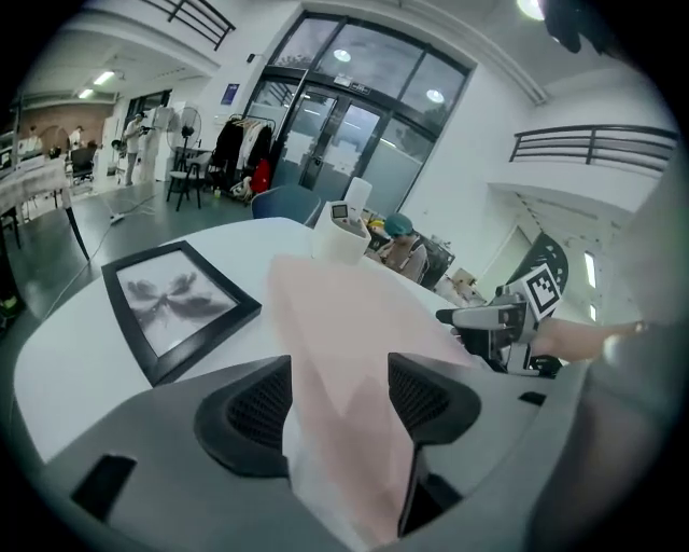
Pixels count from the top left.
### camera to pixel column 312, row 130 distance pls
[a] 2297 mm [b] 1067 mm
[a] 2297 mm

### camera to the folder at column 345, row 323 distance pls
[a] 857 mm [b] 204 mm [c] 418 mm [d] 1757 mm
[b] 204 mm

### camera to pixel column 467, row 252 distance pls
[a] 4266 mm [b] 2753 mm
[b] 2753 mm

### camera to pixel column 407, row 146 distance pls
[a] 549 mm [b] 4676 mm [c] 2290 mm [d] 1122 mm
[c] 2290 mm

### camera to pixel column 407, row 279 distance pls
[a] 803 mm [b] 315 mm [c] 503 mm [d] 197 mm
[c] 503 mm

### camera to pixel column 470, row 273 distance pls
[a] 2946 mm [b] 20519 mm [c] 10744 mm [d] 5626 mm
[a] 2946 mm

